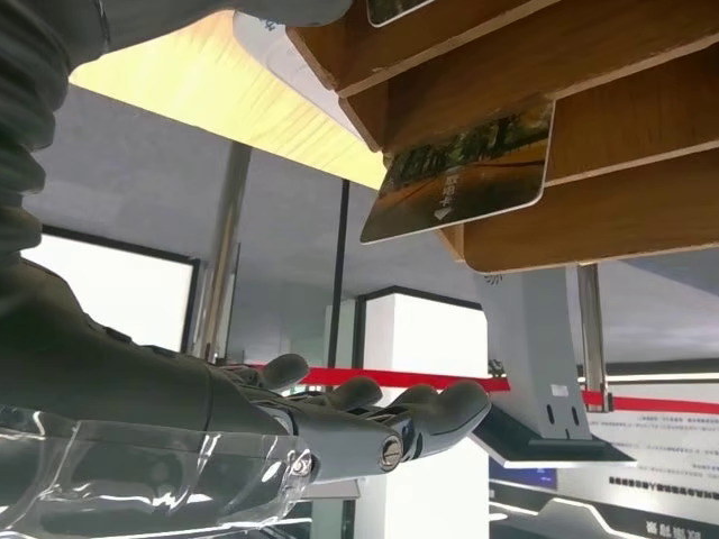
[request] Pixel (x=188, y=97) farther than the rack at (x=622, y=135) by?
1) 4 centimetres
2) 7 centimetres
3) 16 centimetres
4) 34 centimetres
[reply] 3) 16 centimetres
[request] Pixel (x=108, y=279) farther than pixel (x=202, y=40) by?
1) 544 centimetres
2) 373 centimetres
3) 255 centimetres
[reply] 3) 255 centimetres
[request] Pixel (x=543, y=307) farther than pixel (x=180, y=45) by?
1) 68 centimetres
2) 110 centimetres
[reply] 2) 110 centimetres
